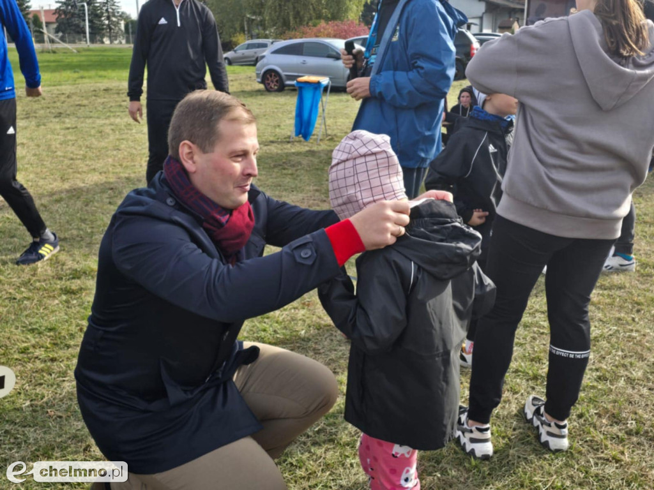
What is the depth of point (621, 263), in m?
4.613
